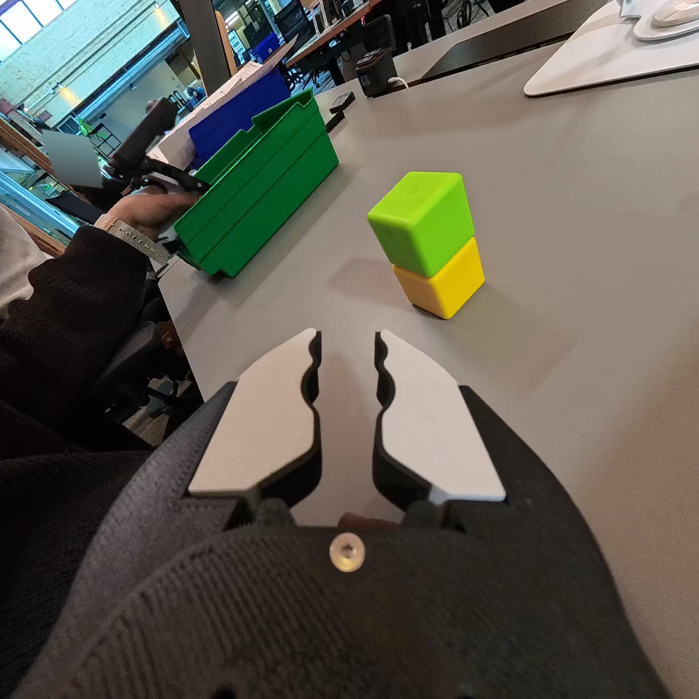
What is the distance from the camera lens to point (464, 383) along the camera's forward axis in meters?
0.18

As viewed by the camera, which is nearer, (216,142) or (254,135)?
(254,135)

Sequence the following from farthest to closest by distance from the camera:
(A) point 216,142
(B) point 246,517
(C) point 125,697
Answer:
(A) point 216,142, (B) point 246,517, (C) point 125,697

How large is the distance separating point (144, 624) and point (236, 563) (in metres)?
0.01

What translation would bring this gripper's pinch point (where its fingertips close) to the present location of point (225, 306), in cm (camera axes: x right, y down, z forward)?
(-17.3, -5.3, 26.4)

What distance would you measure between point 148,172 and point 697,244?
1.870 ft

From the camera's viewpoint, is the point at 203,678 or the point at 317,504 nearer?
the point at 203,678

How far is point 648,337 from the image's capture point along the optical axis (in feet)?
0.48

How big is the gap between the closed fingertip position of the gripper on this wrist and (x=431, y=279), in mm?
73

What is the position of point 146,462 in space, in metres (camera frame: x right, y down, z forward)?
(-0.048, 0.027, 0.069)

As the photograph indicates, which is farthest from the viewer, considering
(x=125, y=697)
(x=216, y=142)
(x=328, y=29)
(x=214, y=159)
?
(x=328, y=29)

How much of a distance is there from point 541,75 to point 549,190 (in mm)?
202

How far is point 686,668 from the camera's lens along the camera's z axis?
0.304 feet

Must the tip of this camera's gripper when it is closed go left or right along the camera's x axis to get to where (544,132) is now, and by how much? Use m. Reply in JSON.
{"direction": "right", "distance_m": 0.181}

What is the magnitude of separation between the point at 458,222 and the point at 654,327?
4.38 inches

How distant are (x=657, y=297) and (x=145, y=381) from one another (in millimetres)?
777

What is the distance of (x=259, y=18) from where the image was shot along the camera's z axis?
14.543 feet

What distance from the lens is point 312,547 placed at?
0.167ft

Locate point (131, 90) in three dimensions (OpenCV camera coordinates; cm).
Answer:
(-370.3, -440.8, 498.4)

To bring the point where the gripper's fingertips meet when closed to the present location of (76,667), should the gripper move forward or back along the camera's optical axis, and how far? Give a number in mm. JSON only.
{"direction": "back", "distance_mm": 106}

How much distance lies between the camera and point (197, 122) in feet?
2.24

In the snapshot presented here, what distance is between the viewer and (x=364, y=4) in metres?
1.79

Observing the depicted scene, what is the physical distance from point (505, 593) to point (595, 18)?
552 mm

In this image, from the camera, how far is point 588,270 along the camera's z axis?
0.18m

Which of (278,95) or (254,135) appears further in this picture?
(278,95)

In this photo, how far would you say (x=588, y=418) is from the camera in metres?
0.14

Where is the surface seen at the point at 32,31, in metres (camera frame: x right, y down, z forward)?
(-4.592, -4.618, 4.254)
